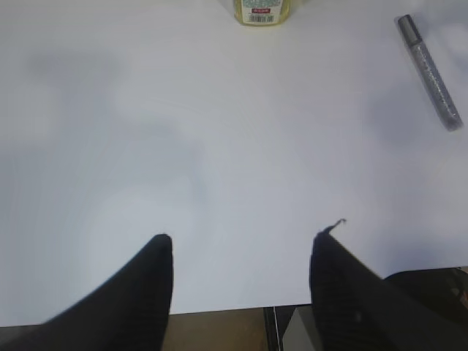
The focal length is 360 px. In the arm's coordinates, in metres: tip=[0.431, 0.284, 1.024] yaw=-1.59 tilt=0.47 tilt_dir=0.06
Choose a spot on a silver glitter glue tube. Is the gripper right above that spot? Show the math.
Silver glitter glue tube: at (429, 72)
Where the gripper would land: (247, 218)
Gap right in the image: about 0.187 m
Gap up in the image: about 0.154 m
Image right, in the arm's axes = (cos(yaw), sin(yaw)) = (cos(-1.59), sin(-1.59)) = (-0.019, -1.000)
Image up, in the arm's axes = (-sin(yaw), cos(yaw)) = (1.000, -0.019)
Move = gap right * image right + gap up * image up = 0.187 * (-0.019, -1.000) + 0.154 * (1.000, -0.019) = (0.150, -0.190) m
Target = tip + move = (0.431, 0.284) + (0.150, -0.190) = (0.581, 0.094) m
Distance to move = sqrt(0.150^2 + (-0.190)^2) = 0.242 m
Lined up (within 0.02 m)? 0.242 >= 0.02, so no
